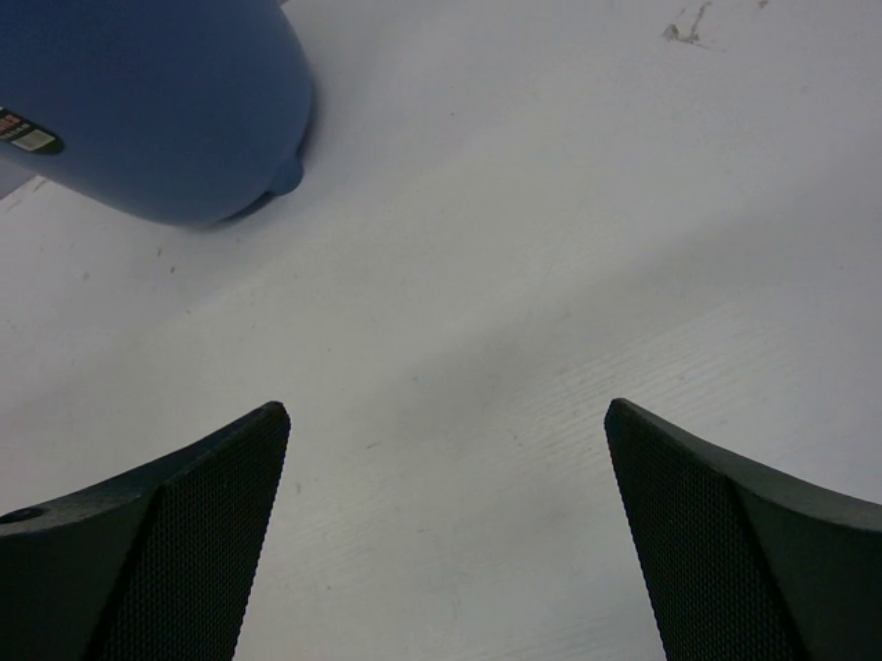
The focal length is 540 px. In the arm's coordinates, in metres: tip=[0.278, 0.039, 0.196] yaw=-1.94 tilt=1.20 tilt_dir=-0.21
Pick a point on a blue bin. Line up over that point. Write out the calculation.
Blue bin: pixel (163, 109)
Spot straight below the gripper: (568, 455)
Offset right in the picture ~ -0.208 m
Offset up in the picture ~ 0.199 m
Picture right, in the arm's axes = (cos(yaw), sin(yaw)) = (cos(-1.94), sin(-1.94)) = (-0.361, -0.933)
Picture up, in the arm's axes = (-sin(yaw), cos(yaw)) = (0.933, -0.361)
Move = offset right * picture right + offset up * picture up = -0.208 * (-0.361, -0.933) + 0.199 * (0.933, -0.361) = (0.261, 0.122) m
Goal = tip + move = (0.278, 0.039) + (0.261, 0.122) = (0.539, 0.161) m
Length of the move = sqrt(0.261**2 + 0.122**2) = 0.288 m
Lined up before moving (within 0.02 m)? 0.288 >= 0.02, so no
